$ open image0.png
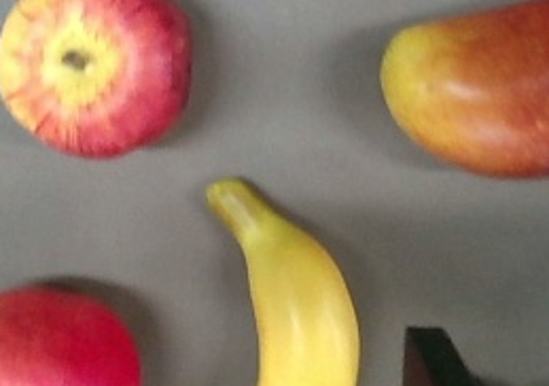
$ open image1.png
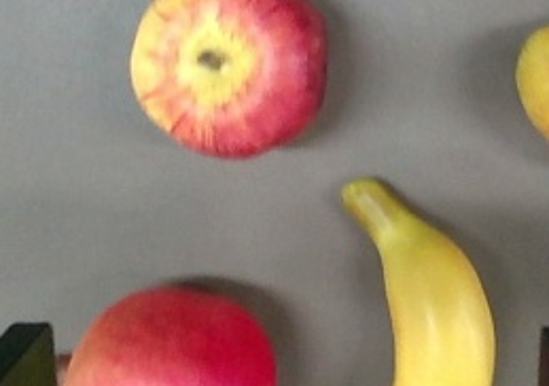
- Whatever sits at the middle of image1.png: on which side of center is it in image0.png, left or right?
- left
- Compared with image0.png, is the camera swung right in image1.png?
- no
